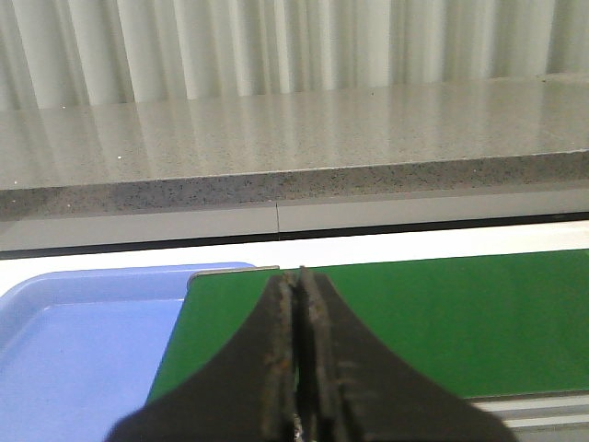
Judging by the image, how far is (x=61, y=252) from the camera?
549mm

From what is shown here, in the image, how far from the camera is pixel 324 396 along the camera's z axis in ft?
0.21

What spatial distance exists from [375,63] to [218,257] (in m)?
0.61

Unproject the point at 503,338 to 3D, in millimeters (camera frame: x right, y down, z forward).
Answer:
(132, 86, 289)

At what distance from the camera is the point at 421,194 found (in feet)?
1.78

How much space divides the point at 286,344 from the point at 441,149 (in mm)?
515

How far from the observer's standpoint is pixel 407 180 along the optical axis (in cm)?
53.5

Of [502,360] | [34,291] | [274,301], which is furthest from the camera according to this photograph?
[34,291]

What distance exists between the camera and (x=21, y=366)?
37.4cm

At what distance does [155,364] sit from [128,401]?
0.04 meters

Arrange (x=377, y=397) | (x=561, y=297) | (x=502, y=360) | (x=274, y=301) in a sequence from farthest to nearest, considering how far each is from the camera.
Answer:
(x=561, y=297), (x=502, y=360), (x=274, y=301), (x=377, y=397)

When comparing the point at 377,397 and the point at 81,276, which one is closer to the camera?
the point at 377,397

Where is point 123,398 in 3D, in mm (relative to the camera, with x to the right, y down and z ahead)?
(-127, 145, 340)

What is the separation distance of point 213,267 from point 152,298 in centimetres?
6.7

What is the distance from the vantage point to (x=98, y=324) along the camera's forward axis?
421 millimetres

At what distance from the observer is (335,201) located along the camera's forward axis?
1.772 ft

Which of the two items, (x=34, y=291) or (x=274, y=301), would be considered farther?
(x=34, y=291)

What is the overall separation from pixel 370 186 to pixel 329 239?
3.27 inches

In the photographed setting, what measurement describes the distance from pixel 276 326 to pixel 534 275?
325mm

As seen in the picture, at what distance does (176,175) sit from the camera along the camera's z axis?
527 mm

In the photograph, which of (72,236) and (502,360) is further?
(72,236)

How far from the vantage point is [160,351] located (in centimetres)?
38.4

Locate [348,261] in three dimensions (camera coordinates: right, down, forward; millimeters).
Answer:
(60, 66, 509)
